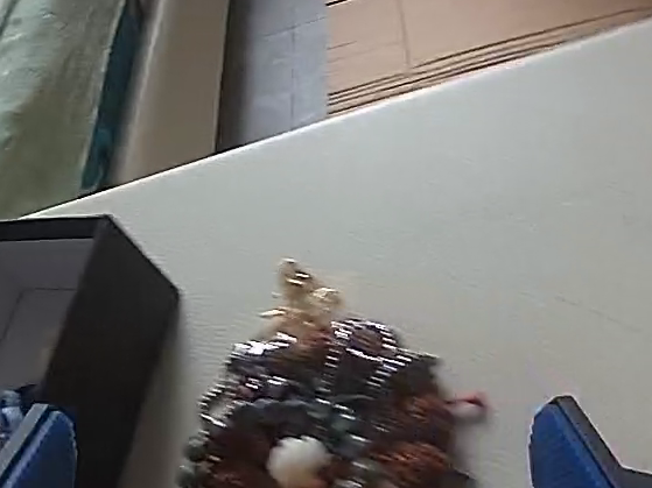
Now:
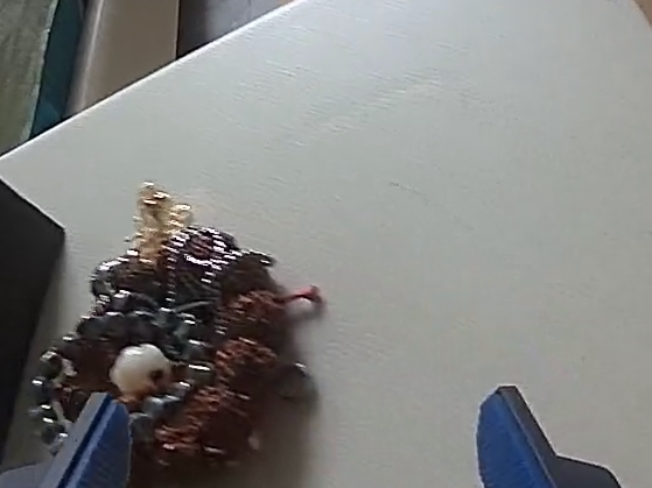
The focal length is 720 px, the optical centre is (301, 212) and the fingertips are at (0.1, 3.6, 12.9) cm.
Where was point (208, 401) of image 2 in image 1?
out of view
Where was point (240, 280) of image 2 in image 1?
[413, 381]
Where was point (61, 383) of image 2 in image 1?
[209, 469]
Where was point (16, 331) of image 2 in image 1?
[127, 396]
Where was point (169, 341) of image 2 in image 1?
[326, 434]
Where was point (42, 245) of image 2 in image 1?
[159, 306]
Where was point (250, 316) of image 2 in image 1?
[425, 419]
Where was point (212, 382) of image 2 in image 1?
[383, 483]
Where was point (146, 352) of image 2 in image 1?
[308, 445]
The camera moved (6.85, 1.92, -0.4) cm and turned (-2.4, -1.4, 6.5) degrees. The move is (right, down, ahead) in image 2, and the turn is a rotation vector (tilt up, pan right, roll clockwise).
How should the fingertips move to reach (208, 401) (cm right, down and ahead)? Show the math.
Match in image 1: out of view, so can't triangulate
Depth ~ 21.3 cm
Right of the camera ~ -2.8 cm
Down from the camera ~ 5.8 cm
From the fingertips = (right, down, depth) - fingertips = (-2.8, 5.8, 21.3) - (0.1, 3.6, 12.9) = (-2.9, 2.2, 8.4) cm
If I closed now, would that point be between the fingertips? no
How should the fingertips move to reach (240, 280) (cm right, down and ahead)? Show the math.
Match in image 1: (413, 381)
Lens distortion: small
With the camera's turn undone = (413, 381) rotated by (2.4, 1.4, -6.5) degrees = (447, 336)
Shift in x = 447 - 240 = 207 px
Pixels from centre = 447 - 301 = 146 px
Depth = (focal length * move right - pixels from centre * move ahead) / shift = (720 * 6.85 - 146 * (-0.4)) / 207 = (4932 - (-58.4)) / 207 = 4990.4 / 207 = 24.1 cm
Right of the camera = (x - centre x) * depth / focal length = (240 - 301) * 24.1 / 720 = -2.0 cm
Down from the camera = (y - centre y) * depth / focal length = (280 - 212) * 24.1 / 720 = 2.3 cm
From the fingertips = (right, down, depth) - fingertips = (-2.0, 2.3, 24.1) - (0.1, 3.6, 12.9) = (-2.1, -1.3, 11.2) cm
If I closed now, would that point be between the fingertips? no
